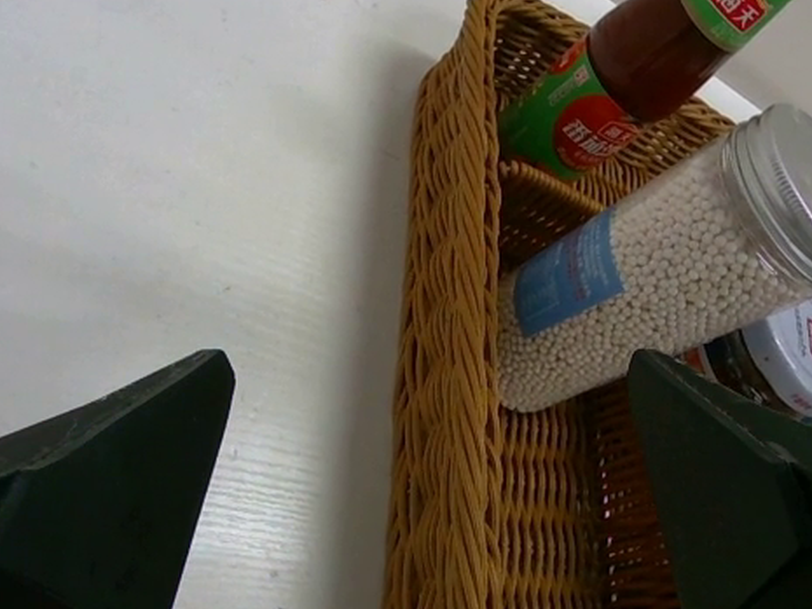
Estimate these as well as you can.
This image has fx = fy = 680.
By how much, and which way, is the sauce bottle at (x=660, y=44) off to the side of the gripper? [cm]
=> right: 9.0 centimeters
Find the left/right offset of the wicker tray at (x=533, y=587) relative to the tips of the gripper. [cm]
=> right: 3.8 centimeters
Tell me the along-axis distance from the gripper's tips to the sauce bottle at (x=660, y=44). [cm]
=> 16.8 centimeters
